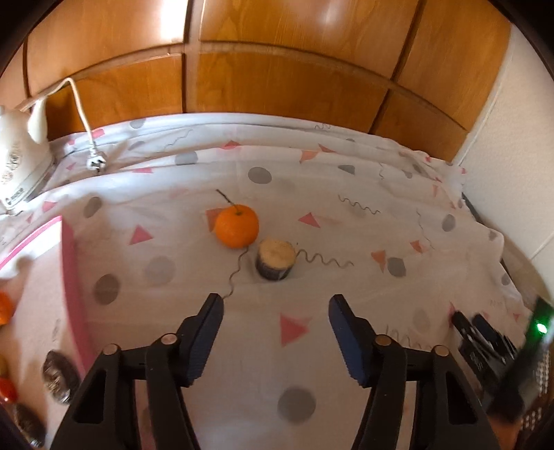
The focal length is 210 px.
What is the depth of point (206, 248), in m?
0.19
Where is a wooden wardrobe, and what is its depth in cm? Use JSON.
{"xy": [277, 76], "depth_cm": 27.9}
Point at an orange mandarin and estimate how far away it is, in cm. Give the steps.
Position in the image: (237, 226)
Endpoints: (220, 241), (241, 205)
Size in the image = sqrt((241 - 220)**2 + (241 - 205)**2) = 42 px
True size ~ 3.8 cm
Distance from the camera = focal length * true size / size in the image = 210 * 3.8 / 42 = 19.0 cm
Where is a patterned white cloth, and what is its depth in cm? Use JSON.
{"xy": [312, 180], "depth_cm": 27.6}
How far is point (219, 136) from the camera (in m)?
0.29
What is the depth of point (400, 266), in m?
0.22
